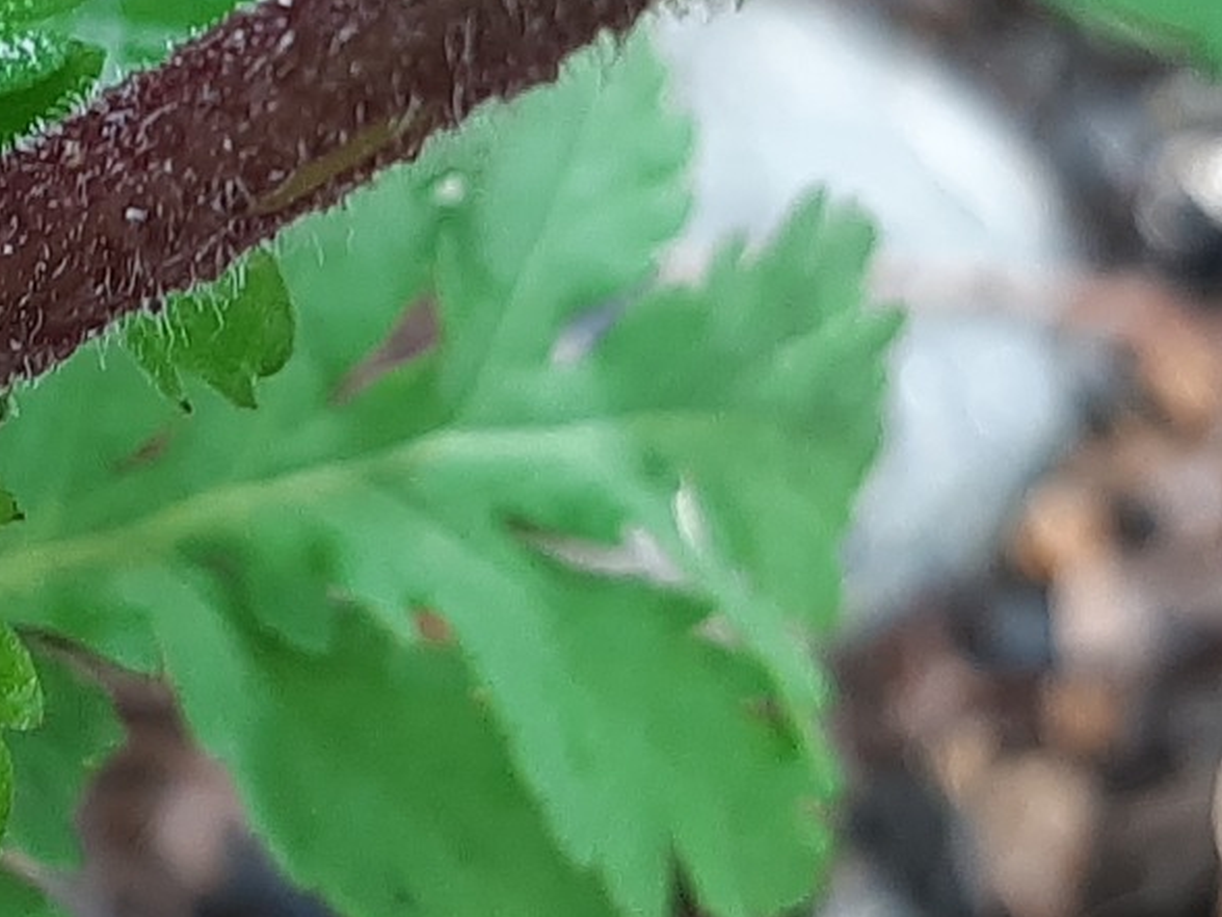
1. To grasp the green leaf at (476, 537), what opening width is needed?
I'd say 3.3 centimeters.
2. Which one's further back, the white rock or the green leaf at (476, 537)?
The white rock is more distant.
